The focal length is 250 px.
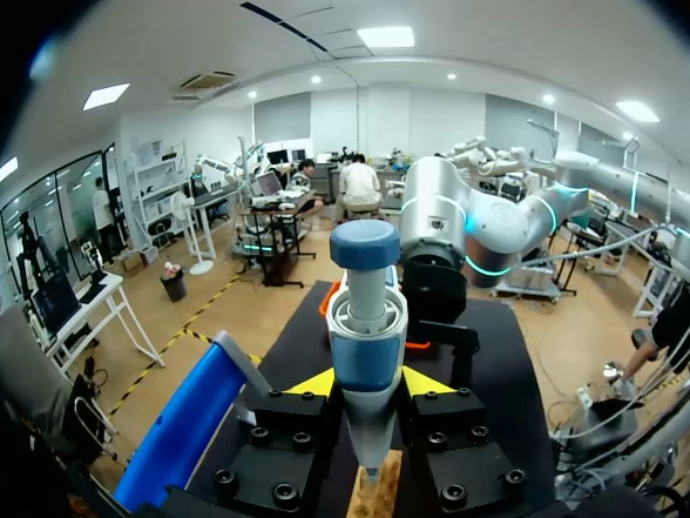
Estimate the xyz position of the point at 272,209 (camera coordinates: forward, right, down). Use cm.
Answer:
(191.4, -57.9, -39.7)

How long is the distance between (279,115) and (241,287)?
469.5cm

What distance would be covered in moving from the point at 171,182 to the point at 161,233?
2214mm

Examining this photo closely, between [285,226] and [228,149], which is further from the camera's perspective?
[228,149]

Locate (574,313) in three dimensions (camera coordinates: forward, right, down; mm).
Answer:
(1579, 2171, 474)

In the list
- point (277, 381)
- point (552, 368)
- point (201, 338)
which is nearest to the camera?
point (277, 381)

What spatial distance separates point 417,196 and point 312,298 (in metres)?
0.550

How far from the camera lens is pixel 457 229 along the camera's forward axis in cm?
29.6

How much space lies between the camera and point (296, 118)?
5.080 metres

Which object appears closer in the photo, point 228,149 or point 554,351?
point 554,351

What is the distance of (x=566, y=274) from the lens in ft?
7.124

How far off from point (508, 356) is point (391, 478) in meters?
0.434

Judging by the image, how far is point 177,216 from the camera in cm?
235.0

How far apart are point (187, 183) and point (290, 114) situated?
2.798m

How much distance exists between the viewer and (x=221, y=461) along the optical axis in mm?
320

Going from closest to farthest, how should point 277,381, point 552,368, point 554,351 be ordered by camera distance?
point 277,381
point 552,368
point 554,351

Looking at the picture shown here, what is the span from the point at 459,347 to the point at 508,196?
3810 mm

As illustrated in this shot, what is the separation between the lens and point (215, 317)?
1903 mm

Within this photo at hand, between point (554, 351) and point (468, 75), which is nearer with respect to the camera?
point (554, 351)

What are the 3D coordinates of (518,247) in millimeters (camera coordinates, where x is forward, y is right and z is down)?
(305, 254, -22)

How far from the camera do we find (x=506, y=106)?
3635 mm

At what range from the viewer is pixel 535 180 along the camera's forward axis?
127.69 inches

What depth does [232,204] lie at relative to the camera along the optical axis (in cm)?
437.5
